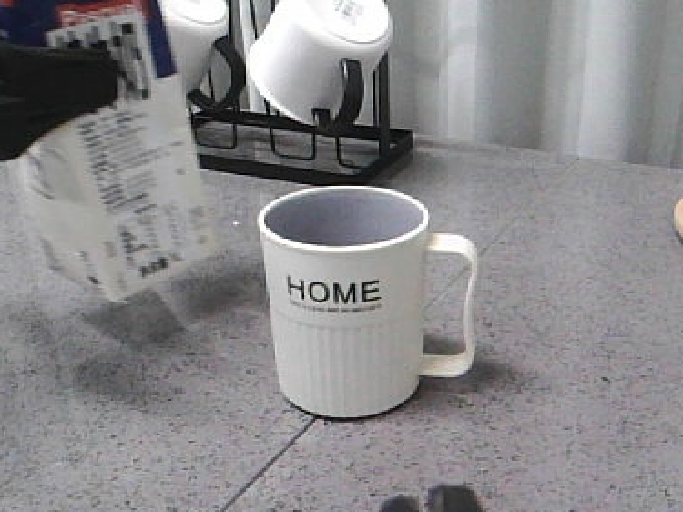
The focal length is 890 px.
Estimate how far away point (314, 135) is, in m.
0.845
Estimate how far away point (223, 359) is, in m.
0.506
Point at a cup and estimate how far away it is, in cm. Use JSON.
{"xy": [328, 270], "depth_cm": 40.5}
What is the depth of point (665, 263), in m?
0.616
